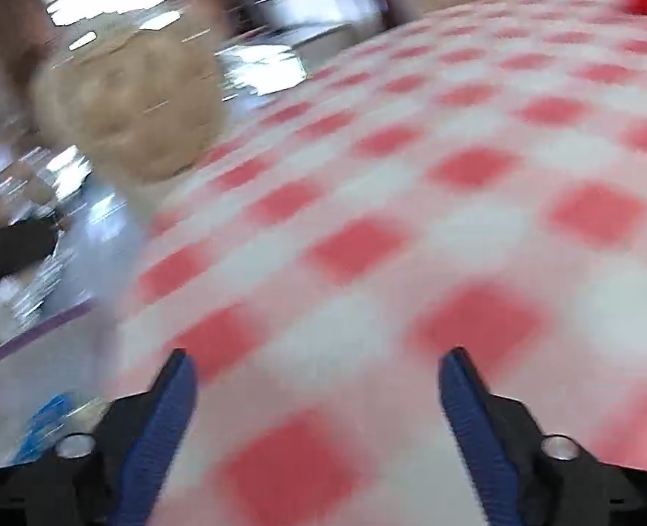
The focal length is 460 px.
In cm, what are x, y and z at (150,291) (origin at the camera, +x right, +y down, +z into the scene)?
(-14.5, 2.5, 36.4)

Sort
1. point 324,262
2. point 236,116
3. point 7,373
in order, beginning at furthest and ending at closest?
point 236,116, point 7,373, point 324,262

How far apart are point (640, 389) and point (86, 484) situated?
0.659ft

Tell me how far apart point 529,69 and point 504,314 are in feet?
1.238

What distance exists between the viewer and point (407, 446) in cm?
18.5

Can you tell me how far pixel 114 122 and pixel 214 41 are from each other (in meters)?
0.403

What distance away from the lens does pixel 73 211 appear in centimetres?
331.6

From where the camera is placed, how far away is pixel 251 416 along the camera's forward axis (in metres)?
0.227

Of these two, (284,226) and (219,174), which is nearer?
(284,226)

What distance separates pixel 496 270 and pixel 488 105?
9.63 inches

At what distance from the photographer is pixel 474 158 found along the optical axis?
348mm

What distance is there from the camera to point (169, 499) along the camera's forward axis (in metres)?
0.200

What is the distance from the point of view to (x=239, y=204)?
1.411ft

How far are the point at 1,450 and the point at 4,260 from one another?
463 mm

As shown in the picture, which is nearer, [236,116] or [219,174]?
[219,174]

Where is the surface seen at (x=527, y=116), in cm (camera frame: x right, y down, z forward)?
(18.7, -13.2, 37.3)

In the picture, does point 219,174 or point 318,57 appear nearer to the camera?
point 219,174

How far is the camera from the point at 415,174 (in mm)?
359

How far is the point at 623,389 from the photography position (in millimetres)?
161

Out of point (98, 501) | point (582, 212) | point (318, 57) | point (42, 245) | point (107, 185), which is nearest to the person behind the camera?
point (98, 501)

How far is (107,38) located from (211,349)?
1091 mm

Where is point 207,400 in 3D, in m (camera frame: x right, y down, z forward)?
(-0.066, 0.078, 0.246)

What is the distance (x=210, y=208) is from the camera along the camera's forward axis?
1.465 feet
